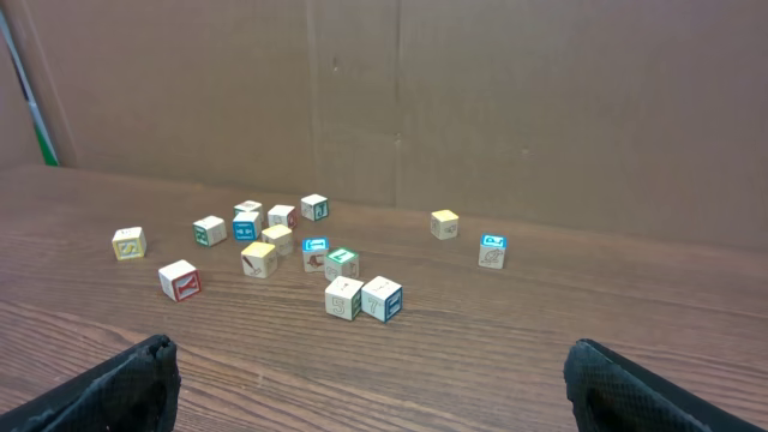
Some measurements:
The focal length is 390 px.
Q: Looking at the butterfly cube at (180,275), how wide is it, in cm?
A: 3.8 centimeters
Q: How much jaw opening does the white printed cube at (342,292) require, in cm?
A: 3.5 centimeters
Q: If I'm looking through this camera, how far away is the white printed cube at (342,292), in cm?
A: 39.2 centimeters
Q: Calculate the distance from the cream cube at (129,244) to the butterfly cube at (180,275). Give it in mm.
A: 138 millimeters
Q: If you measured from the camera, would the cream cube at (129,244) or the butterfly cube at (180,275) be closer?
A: The butterfly cube
